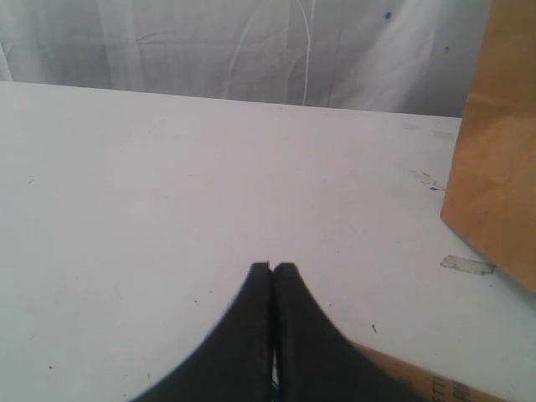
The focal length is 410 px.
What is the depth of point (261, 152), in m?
0.568
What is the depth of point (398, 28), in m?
0.742
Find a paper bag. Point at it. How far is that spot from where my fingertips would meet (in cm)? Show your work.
Where the fingertips would meet: at (272, 292), depth ≈ 12.0 cm
Paper bag: at (490, 197), depth ≈ 39.3 cm
Forward = object depth - fingertip depth = 39.3 - 12.0 = 27.3 cm
Right of the fingertips ≈ 21.0 cm
Down from the fingertips ≈ -1.8 cm
Distance = √(forward² + right² + down²) = √(27.3² + 21.0² + (-1.8)²) = 34.5 cm
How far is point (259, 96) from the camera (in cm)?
81.4
